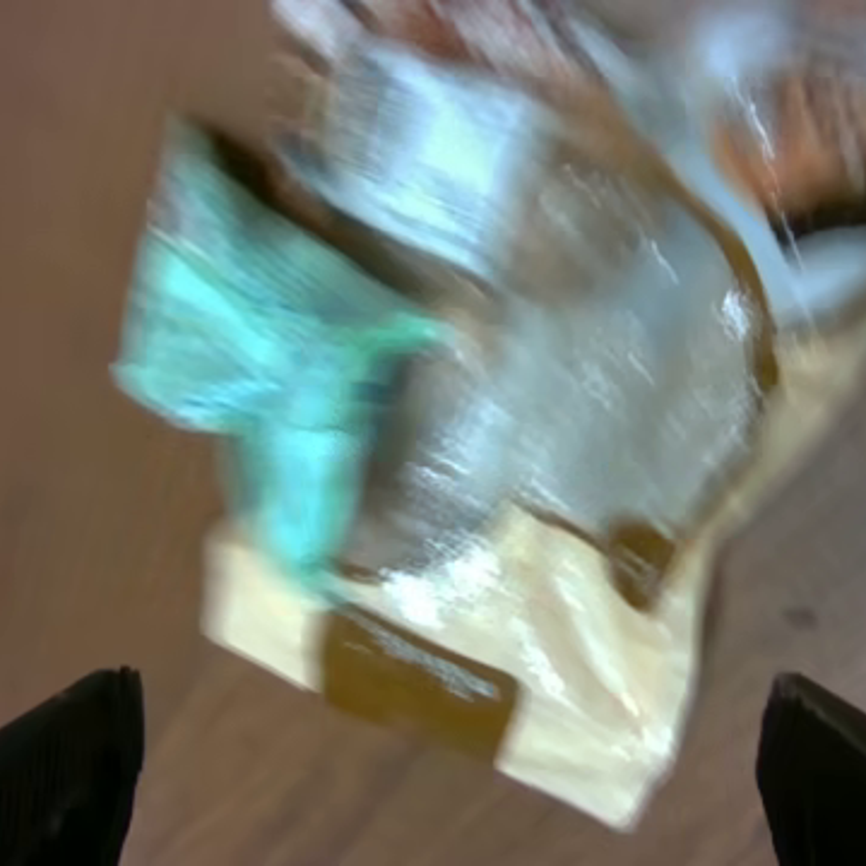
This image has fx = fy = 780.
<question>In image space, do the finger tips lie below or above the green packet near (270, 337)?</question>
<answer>below</answer>
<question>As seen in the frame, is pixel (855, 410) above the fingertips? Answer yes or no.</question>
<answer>yes</answer>
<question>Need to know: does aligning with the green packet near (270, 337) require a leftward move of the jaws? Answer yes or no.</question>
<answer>yes</answer>
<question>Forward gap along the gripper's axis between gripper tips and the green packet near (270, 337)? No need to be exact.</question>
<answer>approx. 5 in</answer>
